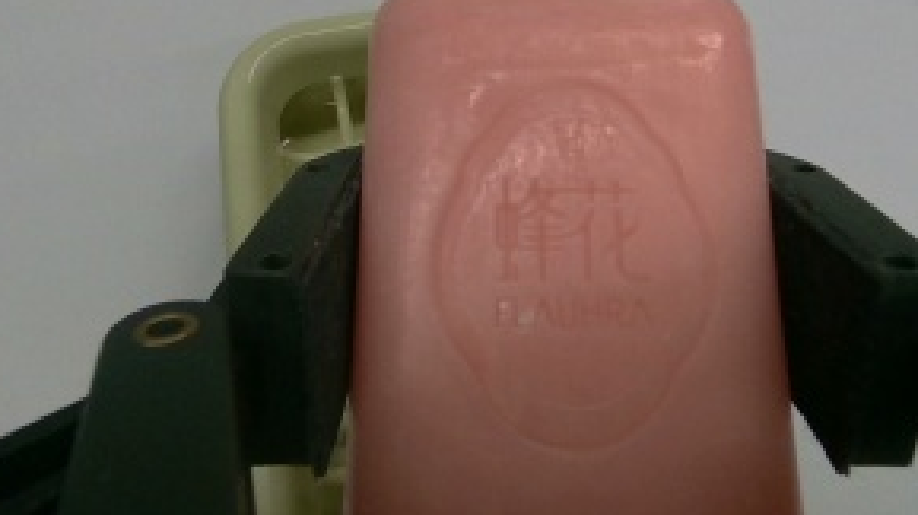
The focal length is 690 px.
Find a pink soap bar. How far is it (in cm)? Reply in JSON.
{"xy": [570, 386], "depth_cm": 7.4}
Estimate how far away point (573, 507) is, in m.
0.072
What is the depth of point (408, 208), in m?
0.079
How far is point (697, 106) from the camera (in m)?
0.082
